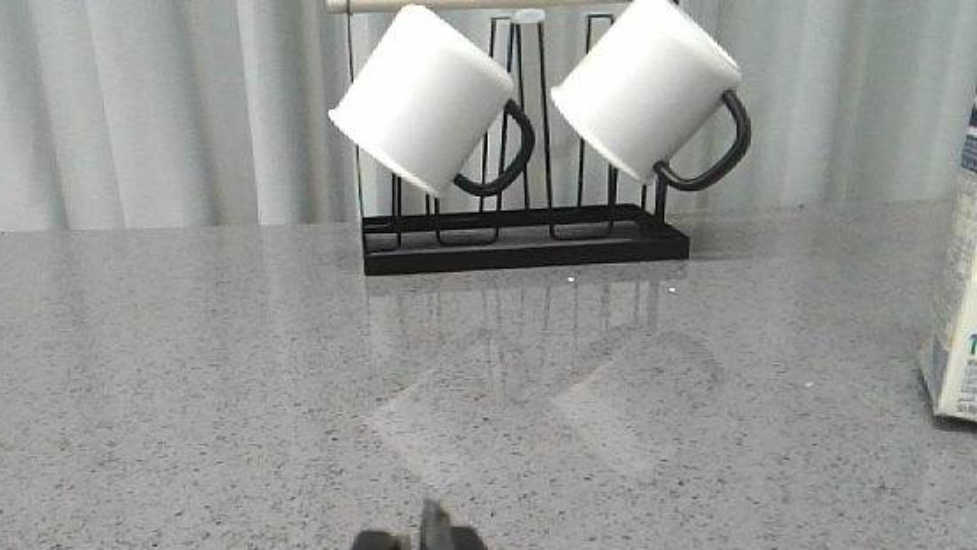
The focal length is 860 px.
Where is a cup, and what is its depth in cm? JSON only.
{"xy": [424, 98], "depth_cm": 51.8}
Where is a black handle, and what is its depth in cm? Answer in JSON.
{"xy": [723, 167], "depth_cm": 54.5}
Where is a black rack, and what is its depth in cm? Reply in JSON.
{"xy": [523, 221], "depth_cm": 70.1}
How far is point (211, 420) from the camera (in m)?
0.38
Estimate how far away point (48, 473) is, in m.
0.34
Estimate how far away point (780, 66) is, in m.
0.73
